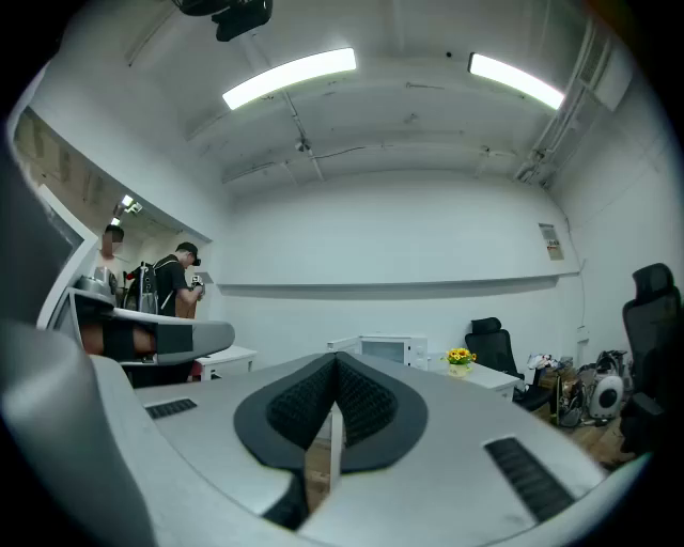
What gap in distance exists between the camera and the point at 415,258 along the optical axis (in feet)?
5.321

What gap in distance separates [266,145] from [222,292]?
7.591 ft

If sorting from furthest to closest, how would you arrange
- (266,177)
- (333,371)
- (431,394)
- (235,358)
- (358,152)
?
(266,177), (358,152), (235,358), (333,371), (431,394)

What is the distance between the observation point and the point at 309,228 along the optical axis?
2.013 m

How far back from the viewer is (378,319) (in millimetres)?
1663

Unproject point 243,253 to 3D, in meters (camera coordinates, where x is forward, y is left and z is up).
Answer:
(2.165, 1.414, 0.271)

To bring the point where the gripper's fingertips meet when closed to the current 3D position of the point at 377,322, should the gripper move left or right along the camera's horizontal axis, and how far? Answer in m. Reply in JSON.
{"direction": "right", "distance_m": 0.420}

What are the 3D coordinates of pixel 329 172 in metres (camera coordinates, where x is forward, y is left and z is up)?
(2.139, 0.139, 1.459)

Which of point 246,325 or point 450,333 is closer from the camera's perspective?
point 450,333

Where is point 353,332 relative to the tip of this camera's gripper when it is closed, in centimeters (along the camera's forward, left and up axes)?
(157.3, -15.9, -60.6)

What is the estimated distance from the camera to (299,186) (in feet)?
7.504

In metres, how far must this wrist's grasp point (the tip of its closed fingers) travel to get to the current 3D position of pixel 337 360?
0.011

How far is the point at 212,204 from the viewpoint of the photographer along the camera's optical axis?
2100mm

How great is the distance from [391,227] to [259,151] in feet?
7.266

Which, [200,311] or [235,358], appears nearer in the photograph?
[235,358]

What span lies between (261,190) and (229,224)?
81.8cm

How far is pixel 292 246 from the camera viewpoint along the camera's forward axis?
1991 mm

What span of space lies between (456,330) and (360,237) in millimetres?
1490

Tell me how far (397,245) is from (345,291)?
2.530 ft

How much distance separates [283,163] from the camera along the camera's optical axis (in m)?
1.896

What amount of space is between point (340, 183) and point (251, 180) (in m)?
1.486

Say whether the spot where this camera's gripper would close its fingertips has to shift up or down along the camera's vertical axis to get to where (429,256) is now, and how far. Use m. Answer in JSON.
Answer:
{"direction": "up", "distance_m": 0.215}

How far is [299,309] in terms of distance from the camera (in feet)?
6.170

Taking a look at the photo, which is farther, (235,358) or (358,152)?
(358,152)

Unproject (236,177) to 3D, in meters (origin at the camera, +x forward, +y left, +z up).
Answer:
(2.132, 1.655, 1.525)

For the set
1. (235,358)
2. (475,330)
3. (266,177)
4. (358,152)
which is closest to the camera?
(235,358)

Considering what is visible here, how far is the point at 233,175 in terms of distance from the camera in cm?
214.7
